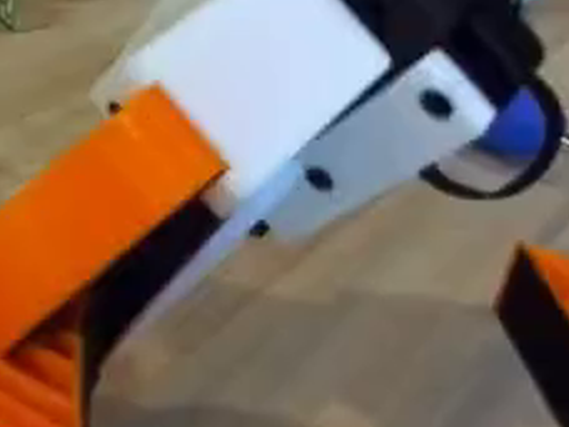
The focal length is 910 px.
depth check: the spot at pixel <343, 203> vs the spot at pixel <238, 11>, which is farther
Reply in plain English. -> That's the spot at pixel <343, 203>.
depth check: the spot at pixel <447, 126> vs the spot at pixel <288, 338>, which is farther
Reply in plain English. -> That's the spot at pixel <288, 338>.
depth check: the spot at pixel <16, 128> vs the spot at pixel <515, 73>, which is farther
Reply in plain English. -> That's the spot at pixel <16, 128>.
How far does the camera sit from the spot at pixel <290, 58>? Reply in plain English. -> Estimated at 6.8 inches.
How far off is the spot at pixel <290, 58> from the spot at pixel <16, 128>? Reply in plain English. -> About 14.5 inches.
